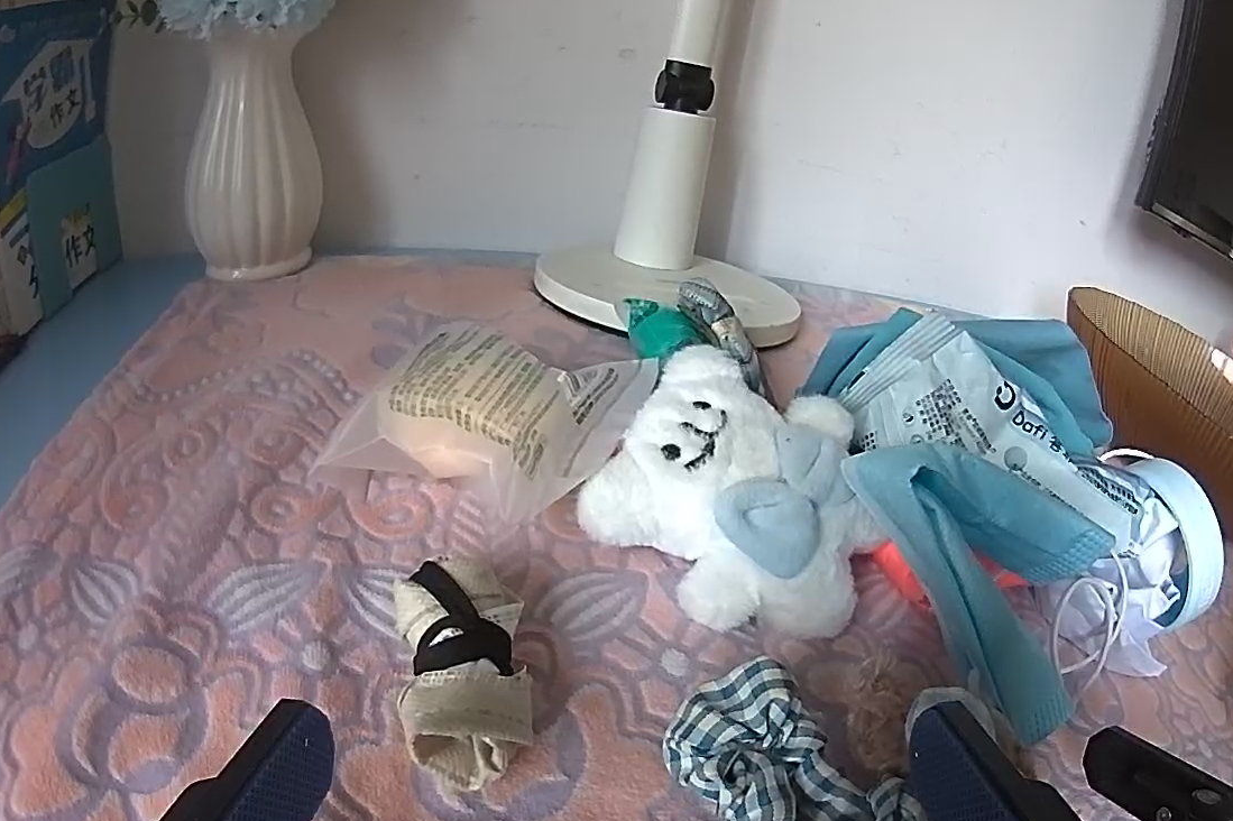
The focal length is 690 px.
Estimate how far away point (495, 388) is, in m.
0.200
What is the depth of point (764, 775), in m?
0.143
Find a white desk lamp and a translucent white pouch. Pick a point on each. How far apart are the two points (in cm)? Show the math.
White desk lamp: pixel (658, 231), depth ≈ 39.4 cm
Translucent white pouch: pixel (470, 408), depth ≈ 19.5 cm
Offset across the image ≈ 15.4 cm
Depth offset = 39.4 - 19.5 = 19.9 cm
Distance = √(offset across the image² + depth offset²) = √(15.4² + 19.9²) = 25.2 cm
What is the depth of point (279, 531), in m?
0.201
